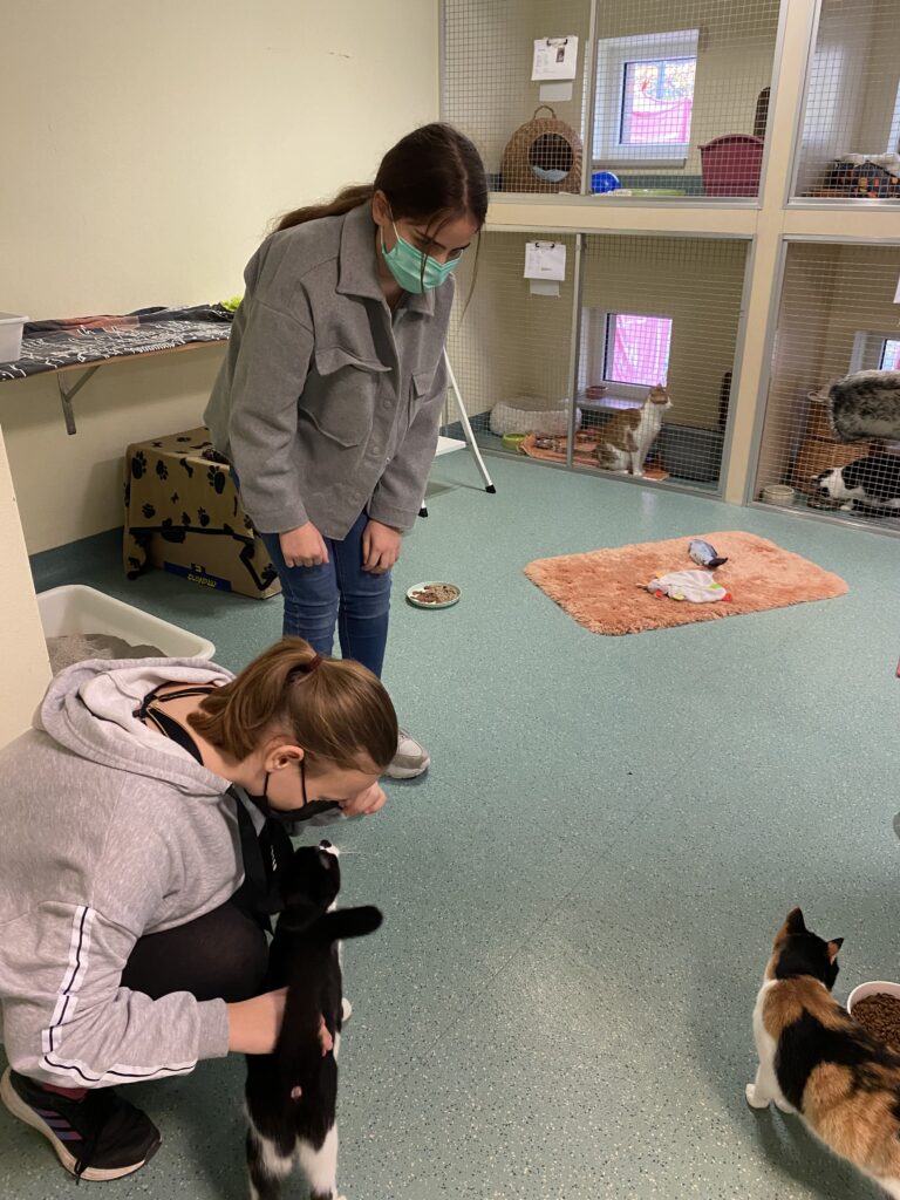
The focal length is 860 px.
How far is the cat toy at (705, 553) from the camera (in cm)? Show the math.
Endpoints: (690, 541), (719, 568)
True size ≈ 12.9 cm
Size in pixels = sqrt((719 - 690)^2 + (568 - 541)^2) = 40 px
Distance = focal length * true size / size in pixels = 860 * 12.9 / 40 = 277.4 cm
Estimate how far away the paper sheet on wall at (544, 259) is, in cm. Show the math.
Endpoints: (524, 261), (566, 261)
True size ≈ 17.4 cm
Size in pixels = 566 - 524 = 42 px
Distance = focal length * true size / size in pixels = 860 * 17.4 / 42 = 356.3 cm
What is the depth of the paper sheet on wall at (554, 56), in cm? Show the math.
Endpoints: (532, 58), (577, 58)
True size ≈ 17.1 cm
Size in pixels = 577 - 532 = 45 px
Distance = focal length * true size / size in pixels = 860 * 17.1 / 45 = 326.8 cm
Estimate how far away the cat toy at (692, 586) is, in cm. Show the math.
Endpoints: (645, 588), (725, 588)
True size ≈ 24.8 cm
Size in pixels = 725 - 645 = 80 px
Distance = focal length * true size / size in pixels = 860 * 24.8 / 80 = 266.6 cm
